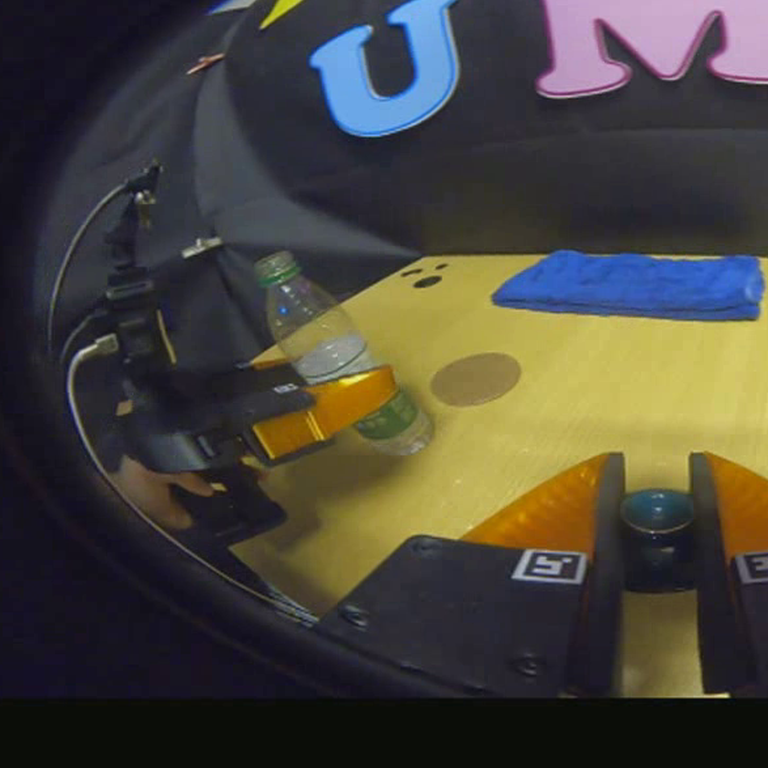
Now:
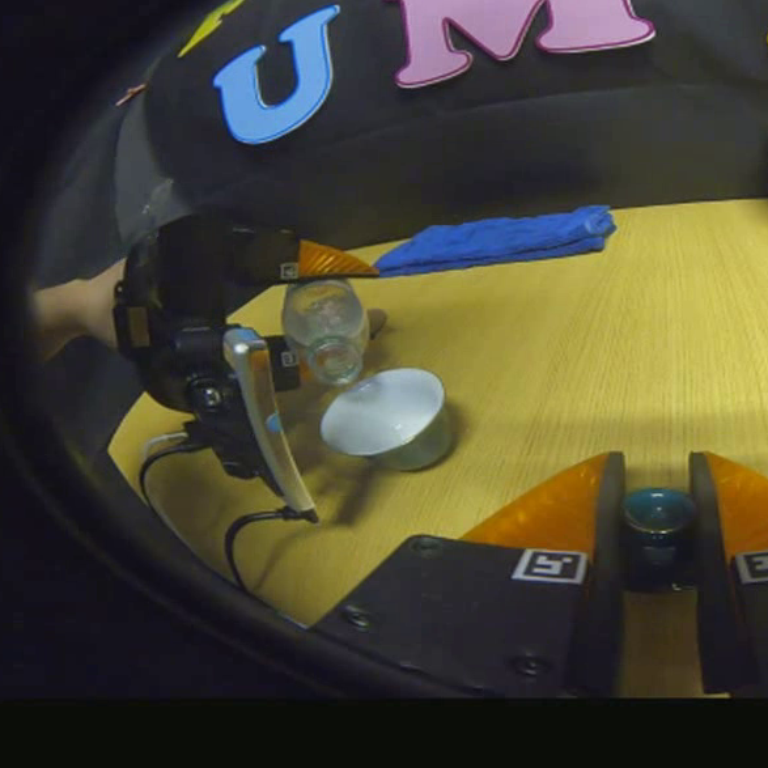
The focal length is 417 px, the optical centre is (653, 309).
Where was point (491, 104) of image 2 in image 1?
[644, 128]
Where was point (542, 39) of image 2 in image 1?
[714, 62]
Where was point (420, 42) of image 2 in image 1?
[566, 44]
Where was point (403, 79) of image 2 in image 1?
[546, 86]
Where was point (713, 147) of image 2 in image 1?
out of view
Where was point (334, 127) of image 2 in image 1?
[458, 130]
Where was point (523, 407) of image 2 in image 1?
hidden
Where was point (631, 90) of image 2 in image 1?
out of view
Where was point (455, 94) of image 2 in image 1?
[604, 112]
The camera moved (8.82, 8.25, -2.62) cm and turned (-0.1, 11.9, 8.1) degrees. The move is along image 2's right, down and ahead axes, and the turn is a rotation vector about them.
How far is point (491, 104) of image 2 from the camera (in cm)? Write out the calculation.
Same point in image 1: (644, 128)
Lens distortion: too large to triangulate
Estimated depth ~ 51.2 cm
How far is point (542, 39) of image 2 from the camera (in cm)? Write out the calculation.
Same point in image 1: (714, 62)
Lens distortion: too large to triangulate
Estimated depth ~ 45.6 cm
